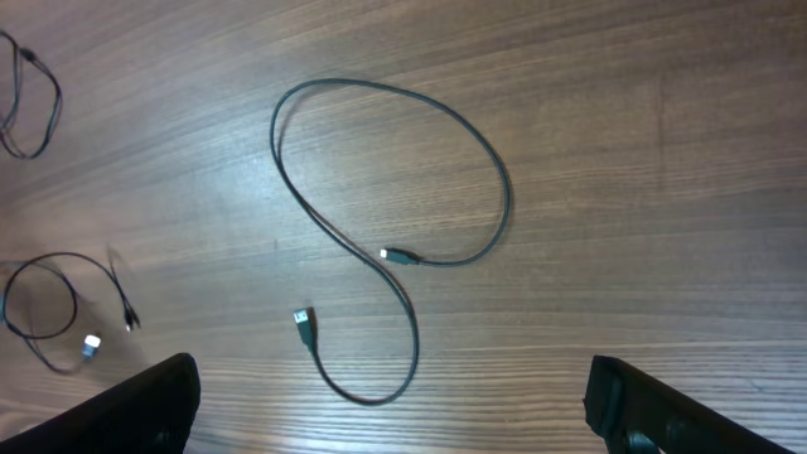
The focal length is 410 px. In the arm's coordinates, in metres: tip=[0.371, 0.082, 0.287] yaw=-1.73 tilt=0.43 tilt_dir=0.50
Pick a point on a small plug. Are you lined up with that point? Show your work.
Small plug: pixel (399, 256)
Spot straight below the gripper: (487, 236)
Gap right in the picture ≈ -0.085 m
Gap up in the picture ≈ -0.024 m
Picture right, in the arm's axes = (cos(yaw), sin(yaw)) = (cos(-1.73), sin(-1.73)) = (-0.159, -0.987)
Picture up, in the arm's axes = (-sin(yaw), cos(yaw)) = (0.987, -0.159)
Move = gap right × picture right + gap up × picture up = -0.085 × (-0.159, -0.987) + (-0.024) × (0.987, -0.159) = (-0.010, 0.088) m
New position = tip + move = (0.371, 0.082) + (-0.010, 0.088) = (0.361, 0.170) m
Length of the move = √((-0.010)² + 0.088²) = 0.089 m
Lined up (within 0.02 m)? 0.089 ≥ 0.02, so no
